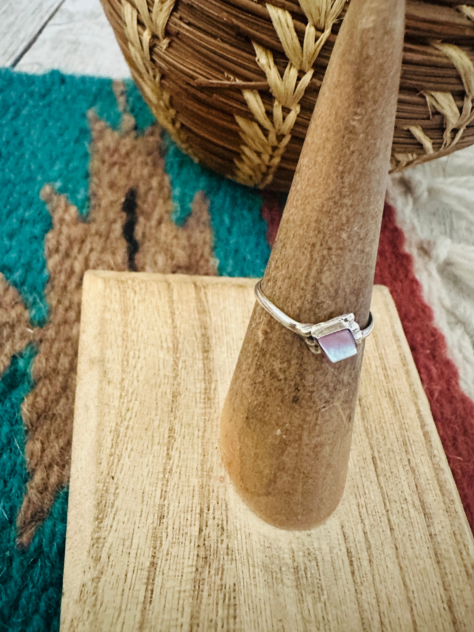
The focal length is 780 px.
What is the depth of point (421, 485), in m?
0.16
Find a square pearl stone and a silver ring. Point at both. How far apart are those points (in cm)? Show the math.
Square pearl stone: at (338, 345), depth ≈ 12.7 cm
Silver ring: at (322, 333), depth ≈ 12.7 cm
Gap across the image ≈ 0.3 cm
Depth gap = 12.7 − 12.7 = 0.0 cm
Distance = √(gap across the image² + depth gap²) = √(0.3² + 0.0²) = 0.3 cm
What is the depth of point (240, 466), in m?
0.15
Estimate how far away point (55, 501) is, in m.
0.17
